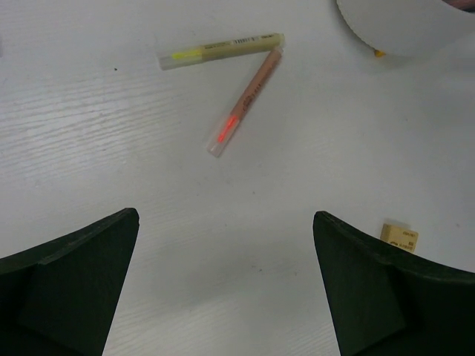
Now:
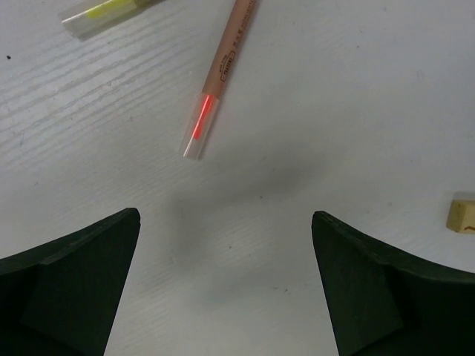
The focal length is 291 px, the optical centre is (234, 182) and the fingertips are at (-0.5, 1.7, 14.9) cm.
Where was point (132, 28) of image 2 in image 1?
[194, 70]
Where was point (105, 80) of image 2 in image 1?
[169, 95]
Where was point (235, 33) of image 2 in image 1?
[256, 84]
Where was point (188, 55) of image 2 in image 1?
[225, 91]
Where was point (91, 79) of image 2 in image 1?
[161, 92]
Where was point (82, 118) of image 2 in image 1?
[149, 114]
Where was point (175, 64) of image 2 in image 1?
[216, 95]
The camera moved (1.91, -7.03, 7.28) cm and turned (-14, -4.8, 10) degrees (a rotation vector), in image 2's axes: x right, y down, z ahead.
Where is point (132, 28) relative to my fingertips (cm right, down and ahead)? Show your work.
In image 1: (194, 70)
Lens distortion: small
Corrected for the turn = (194, 70) rotated by (14, 4.8, -10) degrees = (187, -12)
Shift in x = 187 - 132 = 55 px
Pixels from centre = 187 - 234 = -47 px
Depth = (focal length · move right - pixels from centre · move ahead) / shift = (291 · 1.91 - (-47) · 7.28) / 55 = (555.81 - (-342.16)) / 55 = 897.97 / 55 = 16.3 cm
Right of the camera = (x - centre x) · depth / focal length = (132 - 234) · 16.3 / 291 = -5.7 cm
Down from the camera = (y - centre y) · depth / focal length = (28 - 182) · 16.3 / 291 = -8.6 cm
Offset = (right, down, depth) - fingertips = (-5.7, -8.6, 16.3) - (-0.5, 1.7, 14.9) = (-5.2, -10.3, 1.4) cm
Would the fingertips close on that exact spot? no
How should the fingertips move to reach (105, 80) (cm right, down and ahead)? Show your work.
In image 1: (169, 95)
Lens distortion: small
Corrected for the turn = (169, 95) rotated by (14, 4.8, -10) degrees = (167, 25)
Shift in x = 167 - 105 = 62 px
Pixels from centre = 167 - 234 = -67 px
Depth = (focal length · move right - pixels from centre · move ahead) / shift = (291 · 1.91 - (-67) · 7.28) / 62 = (555.81 - (-487.76)) / 62 = 1043.57 / 62 = 16.8 cm
Right of the camera ≈ -7.6 cm
Down from the camera ≈ -6.0 cm
Offset = (right, down, depth) - fingertips = (-7.6, -6.0, 16.8) - (-0.5, 1.7, 14.9) = (-7.1, -7.7, 1.9) cm
Would the fingertips close on that exact spot? no
